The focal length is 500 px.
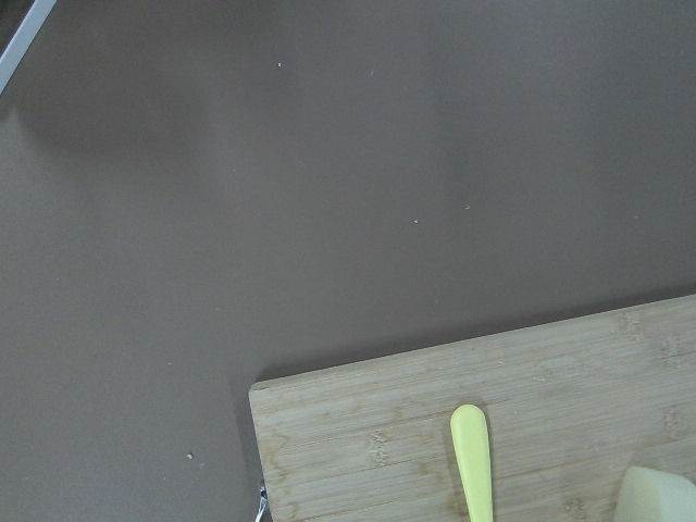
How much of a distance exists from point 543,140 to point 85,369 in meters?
0.327

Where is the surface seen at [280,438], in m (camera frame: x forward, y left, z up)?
(0.301, 0.040, -0.105)

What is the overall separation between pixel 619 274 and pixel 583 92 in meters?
0.123

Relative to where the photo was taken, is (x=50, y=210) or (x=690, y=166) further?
(x=690, y=166)

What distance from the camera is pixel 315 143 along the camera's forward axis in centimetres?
32.4

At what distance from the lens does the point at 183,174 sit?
31.9cm

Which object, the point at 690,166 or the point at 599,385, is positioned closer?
the point at 599,385

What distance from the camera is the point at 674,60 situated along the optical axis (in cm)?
33.9

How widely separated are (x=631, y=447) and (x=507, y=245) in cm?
14.7

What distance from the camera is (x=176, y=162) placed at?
31.9 centimetres

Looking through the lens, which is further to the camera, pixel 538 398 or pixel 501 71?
pixel 501 71

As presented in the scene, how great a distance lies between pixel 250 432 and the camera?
316mm

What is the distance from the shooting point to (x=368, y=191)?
1.068 feet

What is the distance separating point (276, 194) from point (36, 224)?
0.150m

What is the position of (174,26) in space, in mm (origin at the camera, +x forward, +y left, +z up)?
(321, 110, 151)

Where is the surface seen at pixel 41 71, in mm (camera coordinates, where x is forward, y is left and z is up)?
(315, 192, 121)

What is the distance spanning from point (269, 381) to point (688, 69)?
0.347 m

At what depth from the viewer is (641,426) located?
1.033 feet

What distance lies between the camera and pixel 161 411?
0.314 m

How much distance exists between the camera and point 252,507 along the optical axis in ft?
1.033

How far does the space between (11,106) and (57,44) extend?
0.048 m
